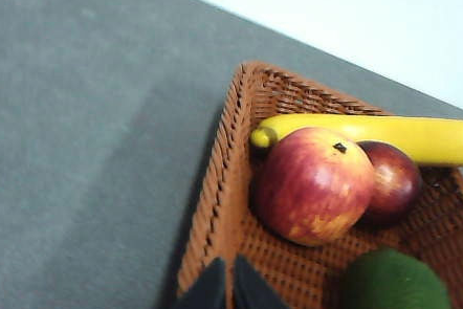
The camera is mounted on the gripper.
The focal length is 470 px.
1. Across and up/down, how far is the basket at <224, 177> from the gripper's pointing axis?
4 mm left, then 27 mm down
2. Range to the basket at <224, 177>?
250 mm
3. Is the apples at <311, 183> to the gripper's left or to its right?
Right
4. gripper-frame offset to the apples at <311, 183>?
47 mm right, then 41 mm down, then 149 mm forward
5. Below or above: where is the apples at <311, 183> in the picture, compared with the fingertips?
Above
